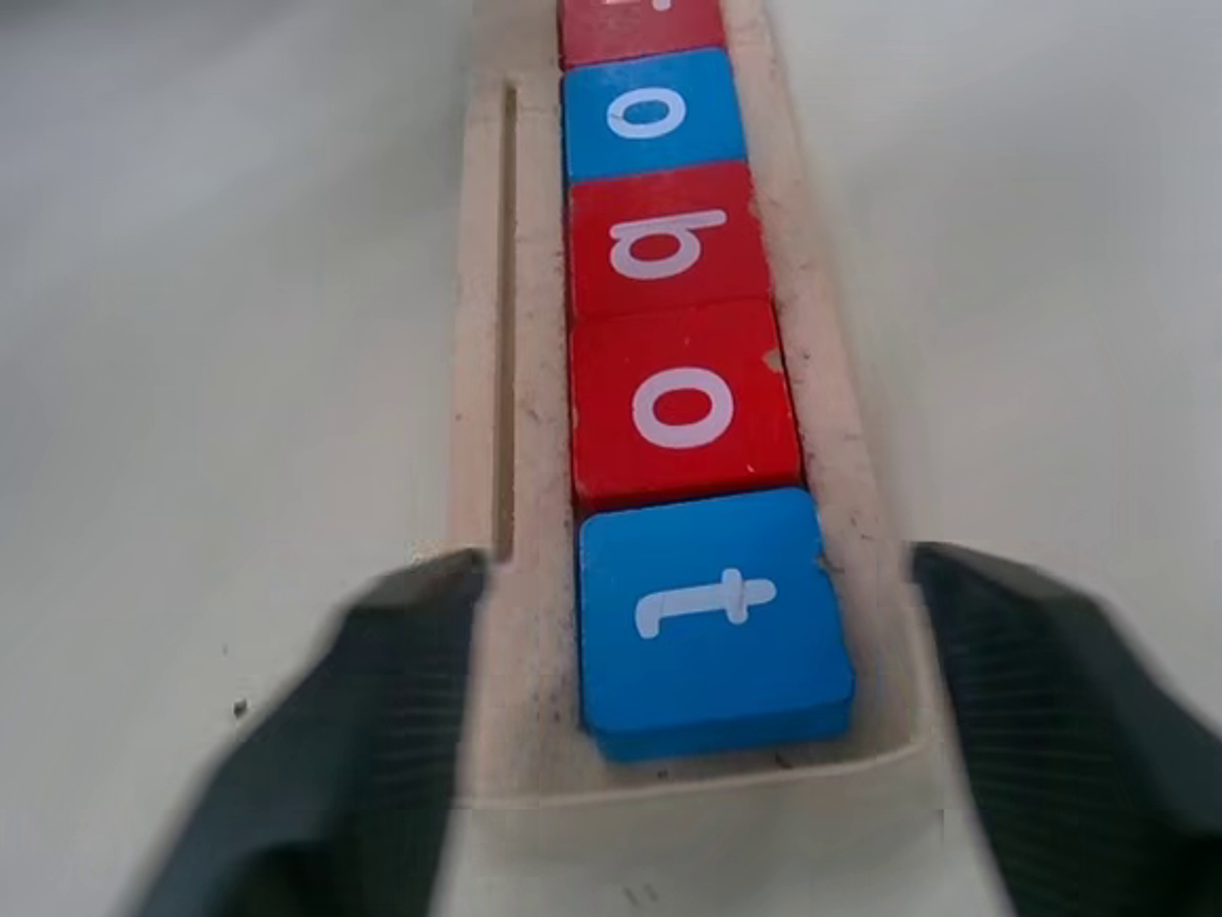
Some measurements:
- true width of the red block near (681, 401): 1 inch
- the red block near (681, 401) range from camera: 5 inches
